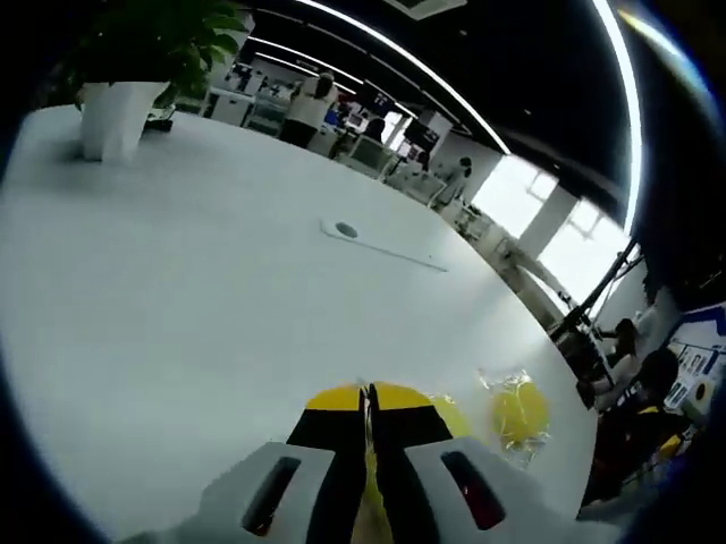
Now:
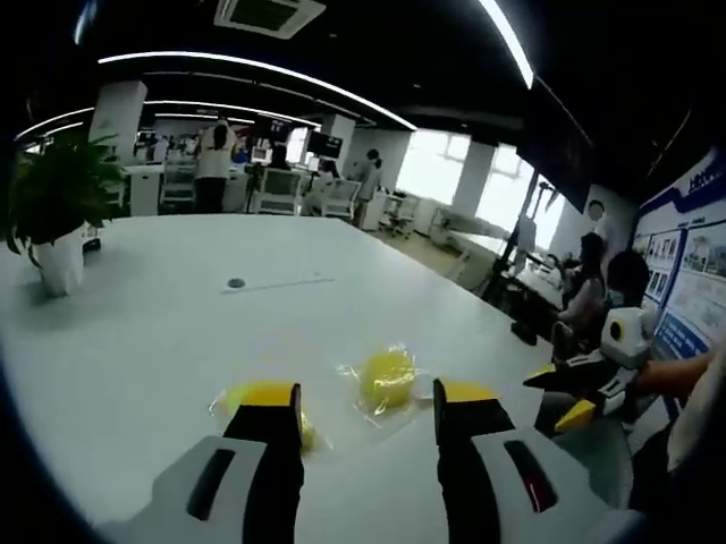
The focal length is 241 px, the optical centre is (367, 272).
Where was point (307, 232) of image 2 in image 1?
[410, 210]
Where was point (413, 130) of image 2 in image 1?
[505, 154]
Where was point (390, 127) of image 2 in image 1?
[484, 143]
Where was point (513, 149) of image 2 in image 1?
[595, 208]
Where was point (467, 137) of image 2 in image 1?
[555, 180]
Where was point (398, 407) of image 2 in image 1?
[516, 447]
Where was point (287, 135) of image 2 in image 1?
[386, 113]
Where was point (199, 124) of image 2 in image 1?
[297, 75]
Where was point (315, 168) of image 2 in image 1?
[405, 154]
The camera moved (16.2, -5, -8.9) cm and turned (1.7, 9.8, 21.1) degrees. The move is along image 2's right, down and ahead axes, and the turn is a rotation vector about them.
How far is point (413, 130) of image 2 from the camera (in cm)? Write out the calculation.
Same point in image 1: (505, 154)
Lens distortion: too large to triangulate
Depth by eye ≈ 521.7 cm
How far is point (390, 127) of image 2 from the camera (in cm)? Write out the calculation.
Same point in image 1: (484, 143)
Lens distortion: too large to triangulate
Depth by eye ≈ 555.4 cm
